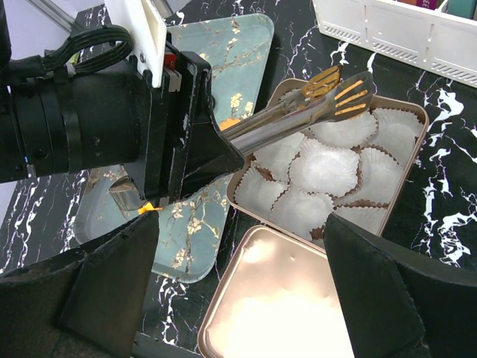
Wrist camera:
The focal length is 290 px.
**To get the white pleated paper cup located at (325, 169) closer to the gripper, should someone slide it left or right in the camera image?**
left

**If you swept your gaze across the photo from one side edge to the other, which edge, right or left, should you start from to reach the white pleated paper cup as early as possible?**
right

